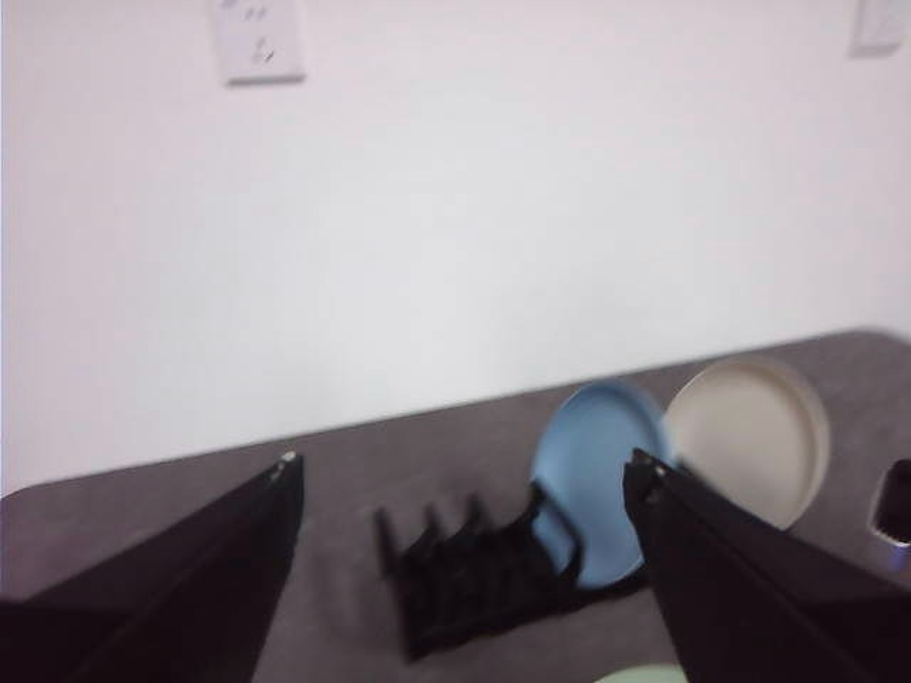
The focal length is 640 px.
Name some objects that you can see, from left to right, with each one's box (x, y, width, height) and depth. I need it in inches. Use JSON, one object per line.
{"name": "white wall outlet", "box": [209, 0, 94, 84], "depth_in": 28.5}
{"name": "black object", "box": [374, 481, 268, 178], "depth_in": 24.8}
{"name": "blue plate", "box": [532, 381, 141, 208], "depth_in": 26.5}
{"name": "beige plate", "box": [666, 356, 164, 172], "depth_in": 26.3}

